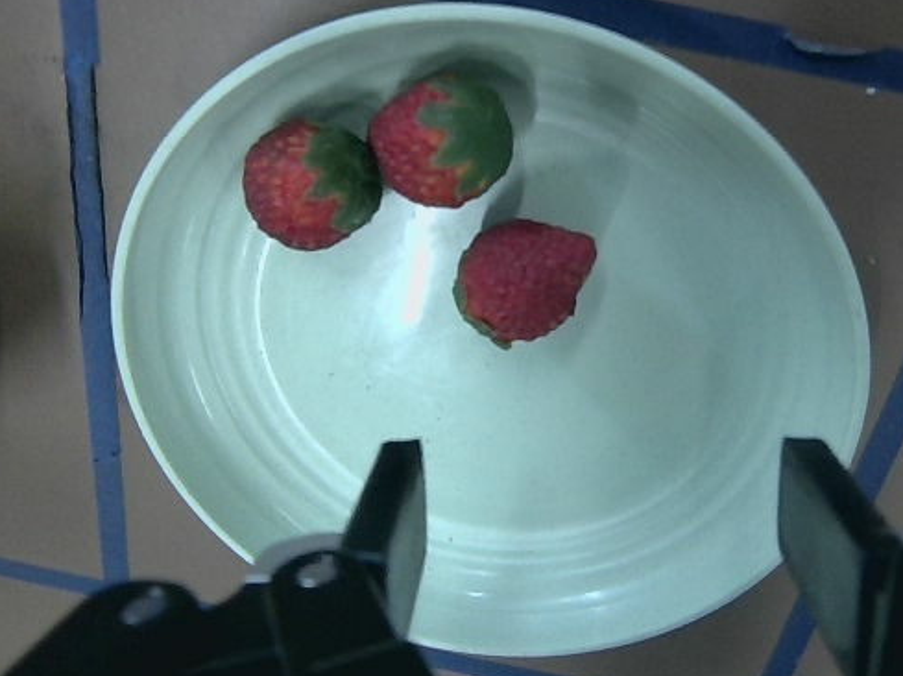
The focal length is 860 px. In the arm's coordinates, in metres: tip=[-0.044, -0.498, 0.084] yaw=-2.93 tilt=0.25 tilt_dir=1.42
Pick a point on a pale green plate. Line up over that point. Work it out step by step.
Pale green plate: pixel (602, 455)
Spot straight below the gripper: (616, 287)
Offset right in the picture ≈ -0.004 m
Offset up in the picture ≈ -0.055 m
Picture right, in the arm's axes = (cos(yaw), sin(yaw)) = (cos(-2.93), sin(-2.93)) = (-0.978, -0.210)
Picture up, in the arm's axes = (-sin(yaw), cos(yaw)) = (0.210, -0.978)
Move = offset right · picture right + offset up · picture up = -0.004 · (-0.978, -0.210) + (-0.055) · (0.210, -0.978) = (-0.008, 0.055) m
New position = tip + move = (-0.044, -0.498) + (-0.008, 0.055) = (-0.052, -0.443) m
Length of the move = √((-0.008)² + 0.055²) = 0.056 m
Lined up already (within 0.02 m)? 0.056 ≥ 0.02, so no
